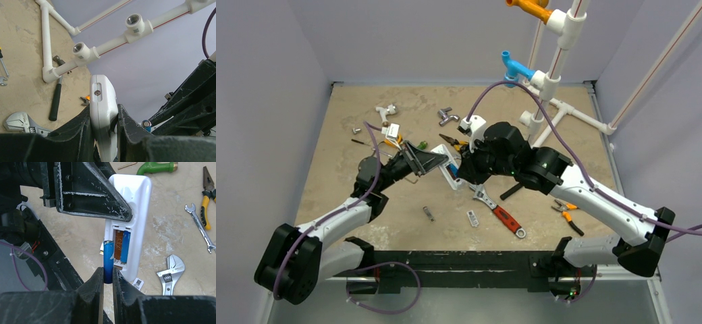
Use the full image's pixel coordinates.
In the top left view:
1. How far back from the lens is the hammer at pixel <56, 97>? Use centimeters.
Roughly 43 centimeters.
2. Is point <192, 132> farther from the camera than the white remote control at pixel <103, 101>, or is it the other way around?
Point <192, 132>.
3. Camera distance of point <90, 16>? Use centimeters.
Roughly 75 centimeters.
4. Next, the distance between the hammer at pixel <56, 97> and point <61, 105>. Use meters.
Roughly 0.04 meters.
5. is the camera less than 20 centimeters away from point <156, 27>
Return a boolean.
False
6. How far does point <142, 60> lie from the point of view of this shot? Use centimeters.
Roughly 75 centimeters.
